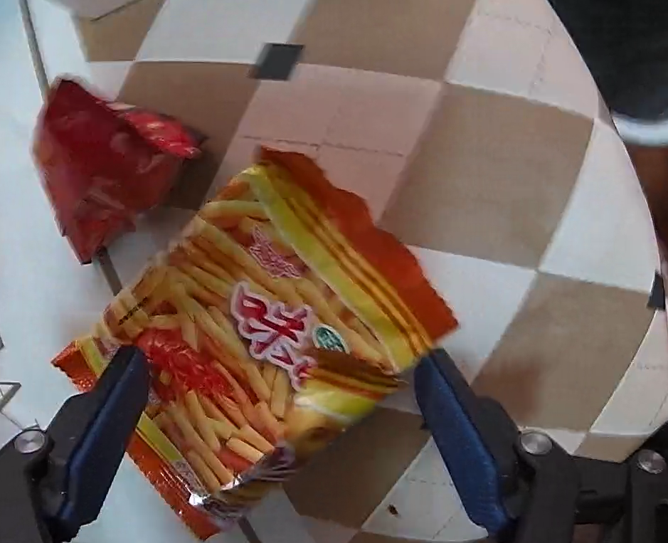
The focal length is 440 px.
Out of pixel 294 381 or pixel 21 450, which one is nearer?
pixel 21 450

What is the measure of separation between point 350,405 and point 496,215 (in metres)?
0.063

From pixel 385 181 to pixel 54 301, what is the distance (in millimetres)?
122

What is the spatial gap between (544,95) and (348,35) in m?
0.060

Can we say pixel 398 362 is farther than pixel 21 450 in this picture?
Yes

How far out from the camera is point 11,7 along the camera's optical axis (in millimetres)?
126

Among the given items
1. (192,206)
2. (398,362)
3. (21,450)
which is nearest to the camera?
(21,450)

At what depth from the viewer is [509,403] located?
12.0 centimetres

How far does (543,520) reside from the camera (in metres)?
0.059

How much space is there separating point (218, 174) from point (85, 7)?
3.25 inches

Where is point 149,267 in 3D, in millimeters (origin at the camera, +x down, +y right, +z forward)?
(-1, -50, 112)

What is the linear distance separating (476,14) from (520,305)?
8.5 cm

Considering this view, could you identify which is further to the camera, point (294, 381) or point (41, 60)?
point (41, 60)

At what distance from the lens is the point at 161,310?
112mm

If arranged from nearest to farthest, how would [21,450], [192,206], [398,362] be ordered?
1. [21,450]
2. [398,362]
3. [192,206]

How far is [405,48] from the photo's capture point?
0.369 ft

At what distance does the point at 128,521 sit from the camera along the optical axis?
14.4cm

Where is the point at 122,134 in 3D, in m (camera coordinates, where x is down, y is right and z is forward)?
(-0.034, -0.053, 0.098)

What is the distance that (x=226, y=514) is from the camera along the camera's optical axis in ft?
0.376

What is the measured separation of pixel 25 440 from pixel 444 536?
0.130 m

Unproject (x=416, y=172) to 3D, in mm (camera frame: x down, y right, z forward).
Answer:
(-26, 23, 116)

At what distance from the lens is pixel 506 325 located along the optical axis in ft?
0.387

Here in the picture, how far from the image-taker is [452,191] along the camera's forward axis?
116 mm
